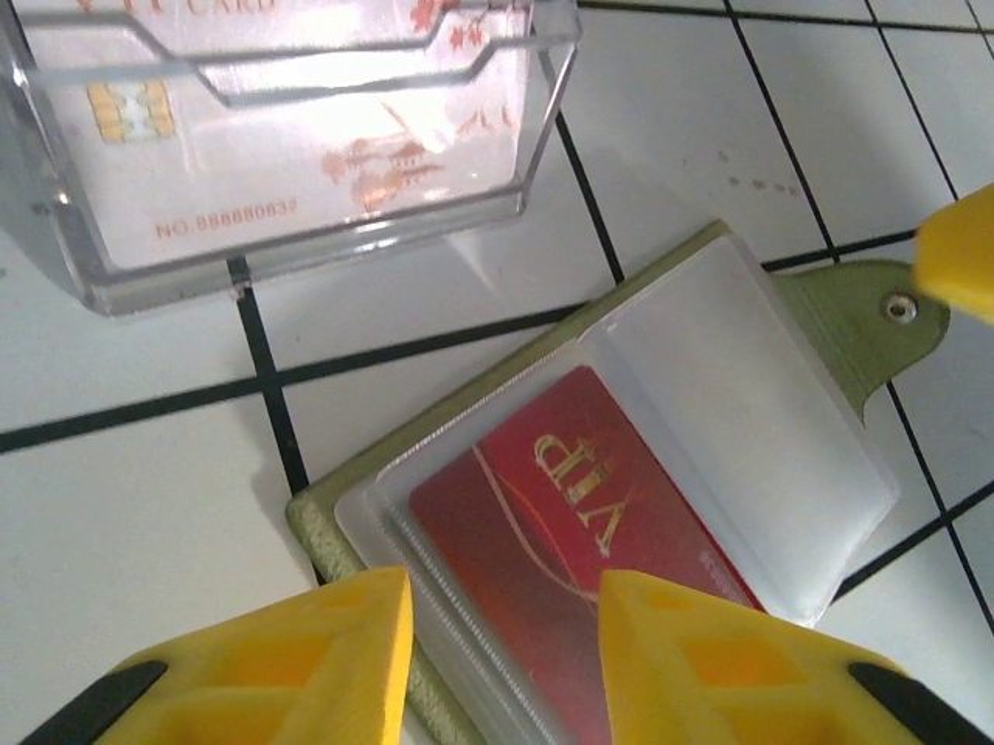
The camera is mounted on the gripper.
The sideways correction needed to align the end effector with the card holder at (x=847, y=318) is one hundred eighteen millimetres right.
The gripper's remaining advance to be level with the card holder at (x=847, y=318) is one hundred twenty-seven millimetres.
